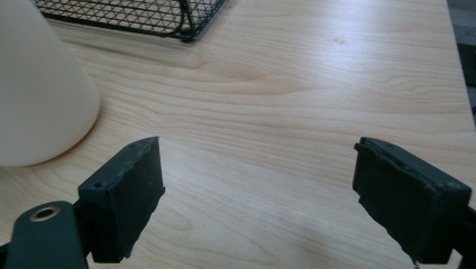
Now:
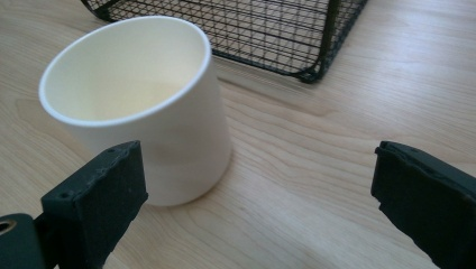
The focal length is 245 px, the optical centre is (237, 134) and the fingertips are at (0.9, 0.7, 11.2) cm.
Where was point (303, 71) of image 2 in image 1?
[175, 30]
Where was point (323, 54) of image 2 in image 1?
[187, 13]
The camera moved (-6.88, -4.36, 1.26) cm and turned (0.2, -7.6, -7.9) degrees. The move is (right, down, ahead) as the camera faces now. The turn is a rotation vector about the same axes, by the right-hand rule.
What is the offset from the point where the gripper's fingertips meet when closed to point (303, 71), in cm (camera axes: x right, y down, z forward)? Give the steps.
Match in image 1: (175, 30)
Lens distortion: small
With the camera's turn undone = (175, 30) rotated by (-0.2, 7.6, 7.9) degrees = (223, 28)
Shift in x = 223 - 303 = -80 px
Pixels from centre = 223 - 237 = -14 px
Depth = (focal length * move right - pixels from centre * move ahead) / shift = (245 * (-6.88) - (-14) * 1.26) / (-80) = (-1685.6 - (-17.64)) / (-80) = -1667.96 / (-80) = 20.8 cm
Right of the camera = (x - centre x) * depth / focal length = (303 - 237) * 20.8 / 245 = 5.6 cm
Down from the camera = (y - centre y) * depth / focal length = (71 - 134) * 20.8 / 245 = -5.3 cm
Offset = (right, down, depth) - fingertips = (5.6, -5.3, 20.8) - (0.9, 0.7, 11.2) = (4.7, -6.0, 9.6) cm
Between the fingers? no
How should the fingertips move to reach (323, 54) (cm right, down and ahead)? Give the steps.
Match in image 1: (187, 13)
Lens distortion: small
With the camera's turn undone = (187, 13) rotated by (-0.2, 7.6, 7.9) degrees = (237, 12)
Shift in x = 237 - 323 = -86 px
Pixels from centre = 237 - 237 = 0 px
Depth = (focal length * move right - pixels from centre * move ahead) / shift = (245 * (-6.88) - 0 * 1.26) / (-86) = (-1685.6 - 0) / (-86) = -1685.6 / (-86) = 19.6 cm
Right of the camera = (x - centre x) * depth / focal length = (323 - 237) * 19.6 / 245 = 6.9 cm
Down from the camera = (y - centre y) * depth / focal length = (54 - 134) * 19.6 / 245 = -6.4 cm
Offset = (right, down, depth) - fingertips = (6.9, -6.4, 19.6) - (0.9, 0.7, 11.2) = (6.0, -7.1, 8.4) cm
Between the fingers? no
